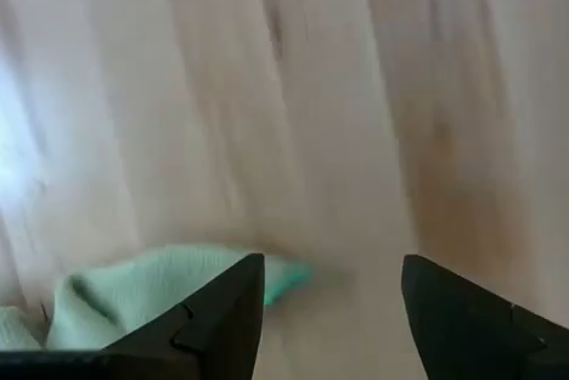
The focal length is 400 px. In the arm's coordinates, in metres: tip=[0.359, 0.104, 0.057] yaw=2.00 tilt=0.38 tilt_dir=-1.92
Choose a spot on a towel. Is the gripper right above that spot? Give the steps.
Towel: at (111, 299)
Where the gripper would land: (370, 236)
Offset right in the picture ≈ -0.120 m
Offset up in the picture ≈ -0.032 m
Picture right, in the arm's axes = (cos(yaw), sin(yaw)) = (cos(2.00), sin(2.00)) = (-0.416, 0.909)
Picture up, in the arm's axes = (-sin(yaw), cos(yaw)) = (-0.909, -0.416)
Move = offset right × picture right + offset up × picture up = -0.120 × (-0.416, 0.909) + (-0.032) × (-0.909, -0.416) = (0.079, -0.096) m
New position = tip + move = (0.359, 0.104) + (0.079, -0.096) = (0.438, 0.008) m
Distance to move = √(0.079² + (-0.096)²) = 0.124 m
Lined up (within 0.02 m)? 0.124 ≥ 0.02, so no
